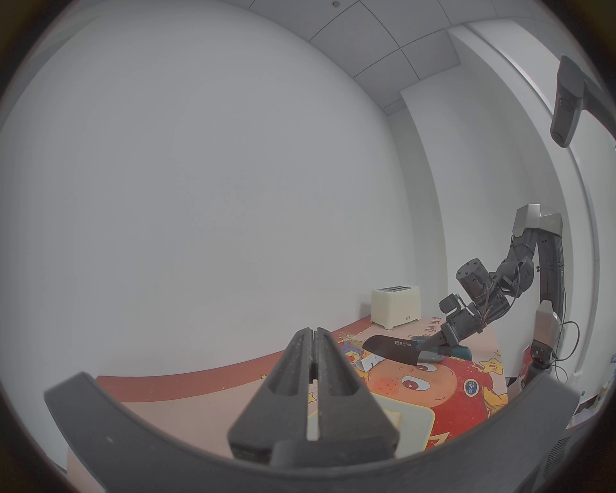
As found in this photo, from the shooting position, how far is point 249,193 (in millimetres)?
486

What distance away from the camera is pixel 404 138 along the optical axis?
1609mm

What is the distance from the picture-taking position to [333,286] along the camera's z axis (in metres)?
0.674

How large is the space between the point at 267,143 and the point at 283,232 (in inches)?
13.28

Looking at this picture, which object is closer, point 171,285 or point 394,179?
point 171,285

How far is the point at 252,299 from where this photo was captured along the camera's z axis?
45.6 cm

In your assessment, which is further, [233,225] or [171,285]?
[233,225]

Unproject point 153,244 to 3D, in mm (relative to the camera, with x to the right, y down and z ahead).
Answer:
(-367, -5, 308)

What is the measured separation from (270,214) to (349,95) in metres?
1.410

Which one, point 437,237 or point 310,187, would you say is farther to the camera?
point 437,237

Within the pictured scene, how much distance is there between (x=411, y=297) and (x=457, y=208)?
101.9cm

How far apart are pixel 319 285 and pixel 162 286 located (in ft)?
1.645

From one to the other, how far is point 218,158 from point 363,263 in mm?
779

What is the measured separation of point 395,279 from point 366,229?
0.486 m

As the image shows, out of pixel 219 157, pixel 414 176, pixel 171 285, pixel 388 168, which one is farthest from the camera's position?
pixel 414 176

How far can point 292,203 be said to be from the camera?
0.590 metres

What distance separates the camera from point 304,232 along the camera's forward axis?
607 millimetres

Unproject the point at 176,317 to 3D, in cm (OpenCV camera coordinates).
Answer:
(-31.9, 17.4, 32.1)

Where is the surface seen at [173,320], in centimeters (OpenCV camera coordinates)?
(-32.5, 18.0, 31.5)

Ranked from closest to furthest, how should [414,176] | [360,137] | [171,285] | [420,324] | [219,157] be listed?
[171,285] < [219,157] < [420,324] < [360,137] < [414,176]

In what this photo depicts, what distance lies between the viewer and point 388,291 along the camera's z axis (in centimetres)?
64.6

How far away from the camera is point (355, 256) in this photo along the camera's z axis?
800mm

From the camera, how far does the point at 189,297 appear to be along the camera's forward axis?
34.9 centimetres
